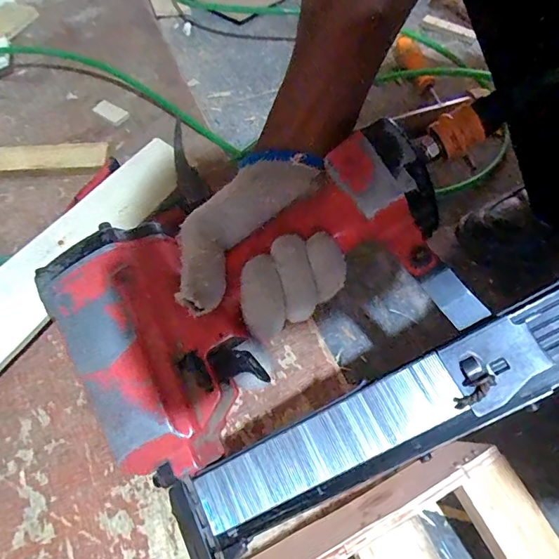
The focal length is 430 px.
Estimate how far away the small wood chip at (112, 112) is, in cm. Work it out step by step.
Endpoints: (97, 103), (125, 121)
Real span ≈ 4.4 cm
Span in the image = √((125 − 97)² + (121 − 103)²) = 33 px
Distance = focal length × real span / span in the image = 430 × 4.4 / 33 = 57.3 cm
